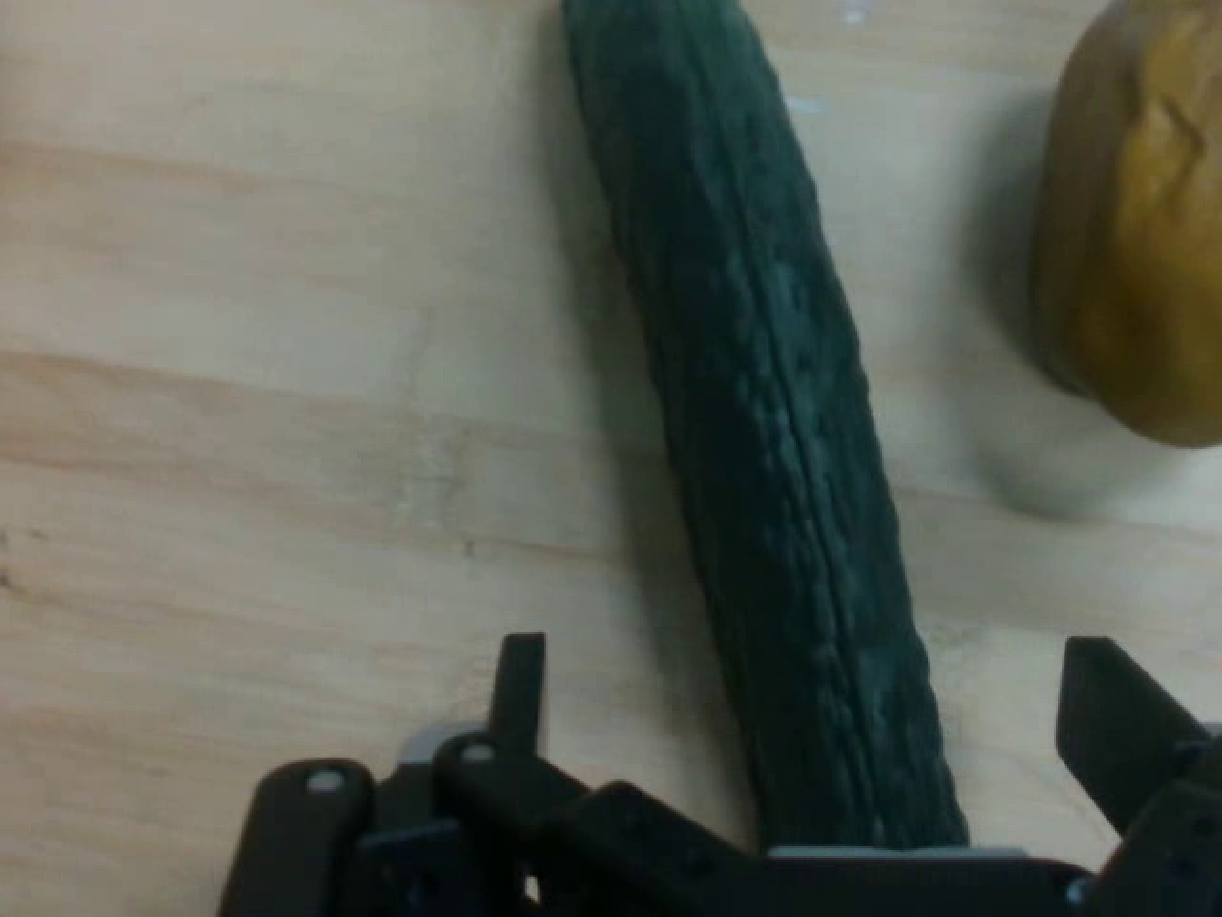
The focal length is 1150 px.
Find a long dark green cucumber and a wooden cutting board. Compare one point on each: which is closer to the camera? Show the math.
Long dark green cucumber: pixel (697, 157), depth ≈ 20.0 cm
Wooden cutting board: pixel (329, 415), depth ≈ 23.7 cm
Depths: 20.0 < 23.7
Answer: long dark green cucumber
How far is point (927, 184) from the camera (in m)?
0.240
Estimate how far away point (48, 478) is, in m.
0.237
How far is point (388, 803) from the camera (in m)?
0.126
